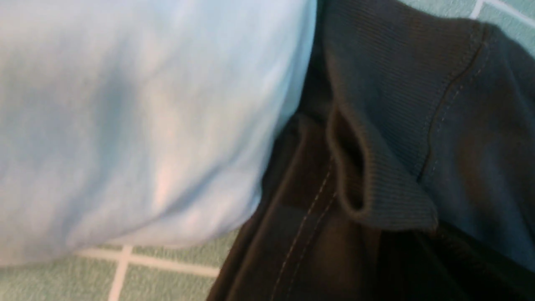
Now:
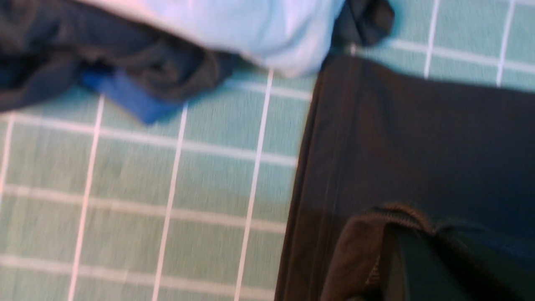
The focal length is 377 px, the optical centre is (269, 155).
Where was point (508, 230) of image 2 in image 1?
out of view
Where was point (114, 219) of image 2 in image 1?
out of view
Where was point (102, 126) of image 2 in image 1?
out of view
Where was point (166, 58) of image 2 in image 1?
out of view
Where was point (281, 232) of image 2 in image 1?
out of view
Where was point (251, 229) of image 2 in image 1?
out of view
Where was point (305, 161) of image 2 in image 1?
out of view
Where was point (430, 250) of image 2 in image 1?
on the gripper
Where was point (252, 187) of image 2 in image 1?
out of view
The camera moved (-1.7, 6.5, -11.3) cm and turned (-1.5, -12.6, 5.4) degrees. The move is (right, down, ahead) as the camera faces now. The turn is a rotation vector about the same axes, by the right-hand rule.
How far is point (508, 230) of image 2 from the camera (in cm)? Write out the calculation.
Match in image 1: out of view, so can't triangulate
Depth ≈ 23.4 cm
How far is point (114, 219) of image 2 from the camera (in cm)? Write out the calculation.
Match in image 1: out of view, so can't triangulate
Depth ≈ 22.1 cm
